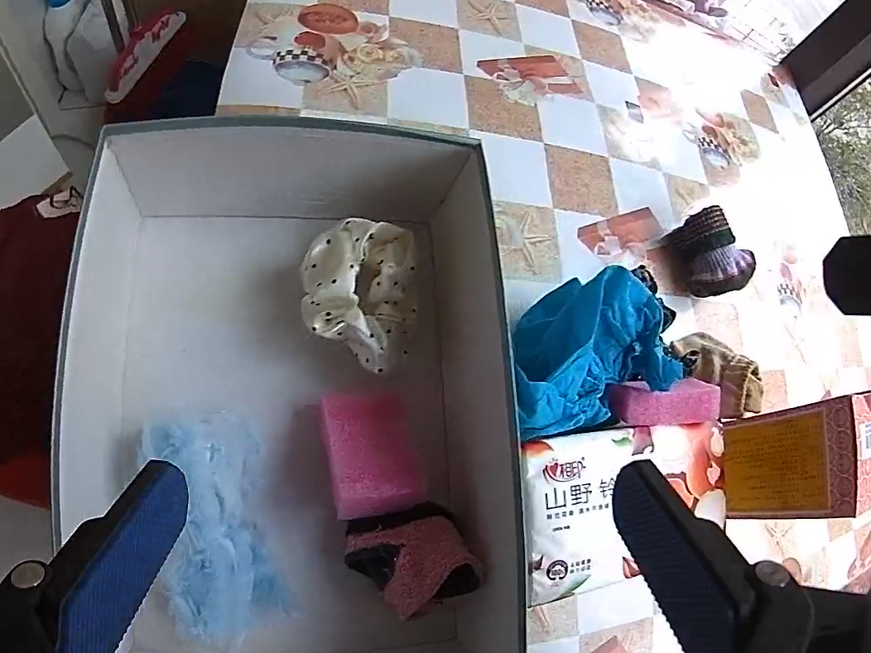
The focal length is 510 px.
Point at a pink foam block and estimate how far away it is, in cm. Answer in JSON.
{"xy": [377, 474], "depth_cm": 25.4}
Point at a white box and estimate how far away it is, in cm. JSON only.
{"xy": [202, 220], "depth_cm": 31.3}
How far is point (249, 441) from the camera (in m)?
0.28
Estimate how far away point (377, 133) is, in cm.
25.2
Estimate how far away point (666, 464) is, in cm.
26.6
